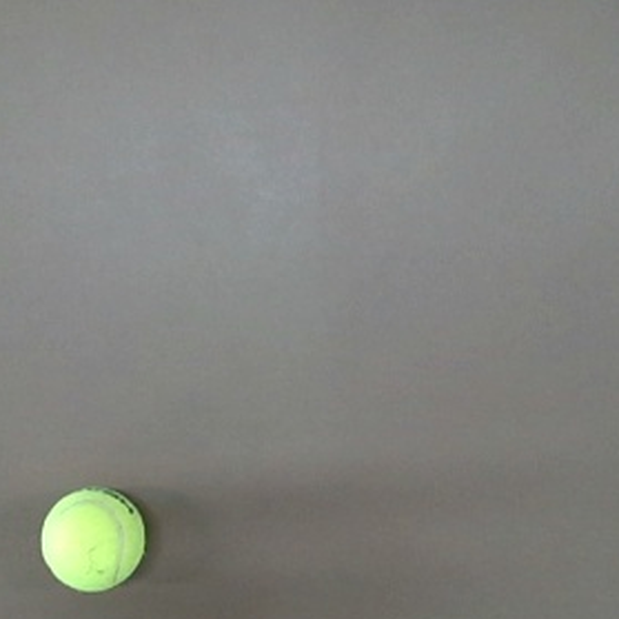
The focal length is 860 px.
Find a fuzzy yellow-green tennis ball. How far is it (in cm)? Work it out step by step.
Position in the image: (92, 540)
Endpoints: (93, 489), (93, 591)
Apparent size = 591 − 489 = 102 px
Real size ≈ 6.3 cm
Distance from the camera = focal length × real size / apparent size = 860 × 6.3 / 102 = 53.1 cm
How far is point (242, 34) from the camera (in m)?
0.565
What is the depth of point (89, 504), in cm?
53.8
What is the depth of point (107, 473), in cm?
58.1
